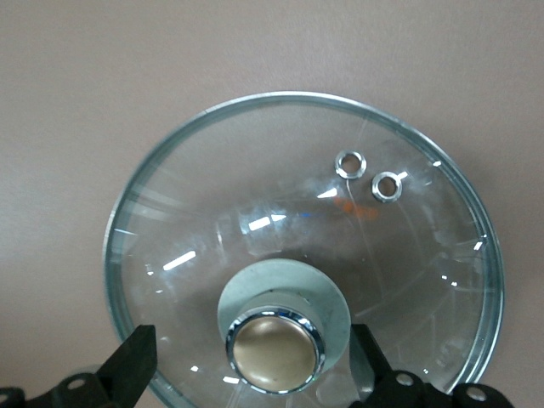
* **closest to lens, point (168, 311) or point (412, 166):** point (412, 166)
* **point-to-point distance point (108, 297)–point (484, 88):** 0.26 meters
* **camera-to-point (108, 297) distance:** 0.22 meters
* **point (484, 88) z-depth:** 0.17 meters
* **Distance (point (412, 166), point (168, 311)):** 0.18 meters
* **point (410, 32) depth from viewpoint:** 0.17 meters
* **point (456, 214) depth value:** 0.18 meters
